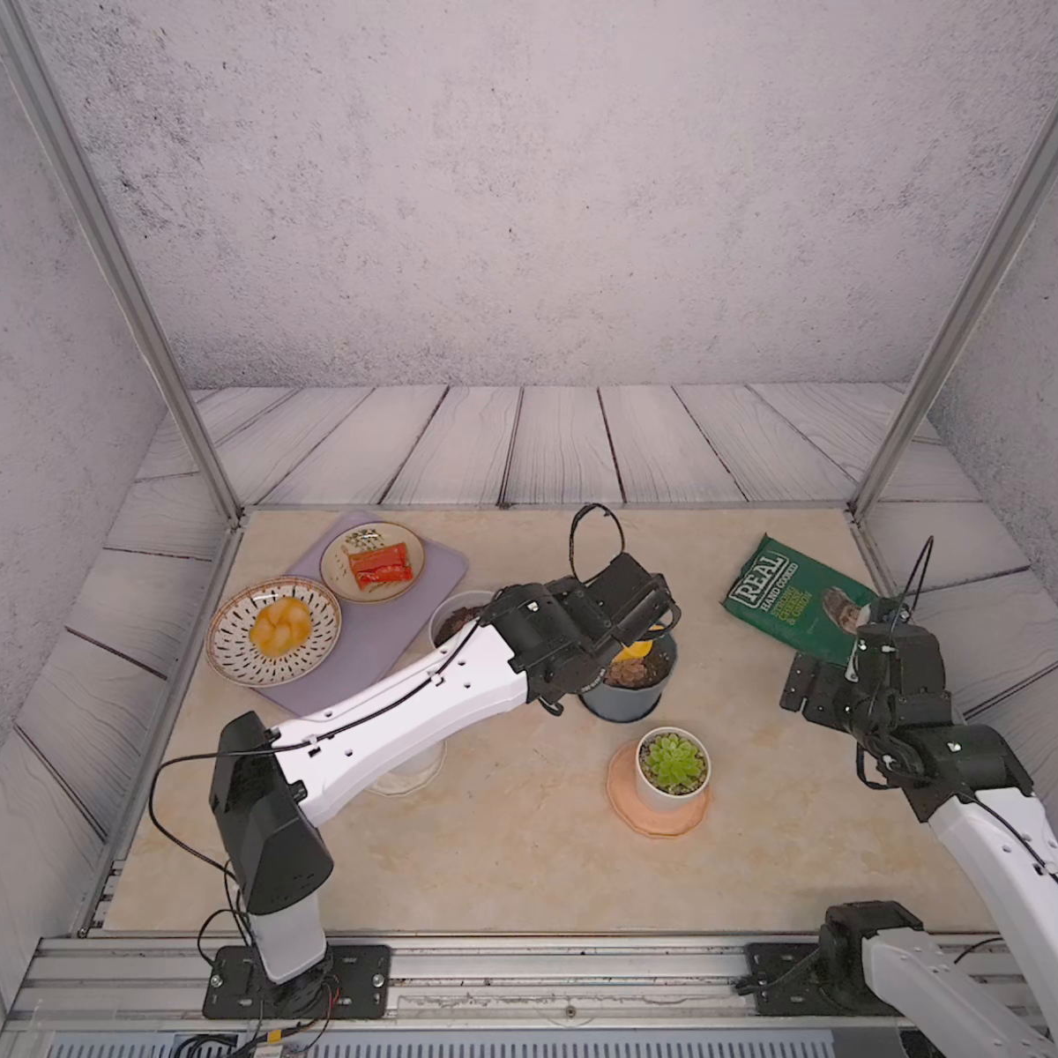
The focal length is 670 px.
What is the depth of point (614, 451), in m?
1.178
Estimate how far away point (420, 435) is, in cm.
115.5
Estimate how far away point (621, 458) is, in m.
1.187
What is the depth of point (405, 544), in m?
1.168
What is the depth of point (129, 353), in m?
0.966
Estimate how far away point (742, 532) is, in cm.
120.0
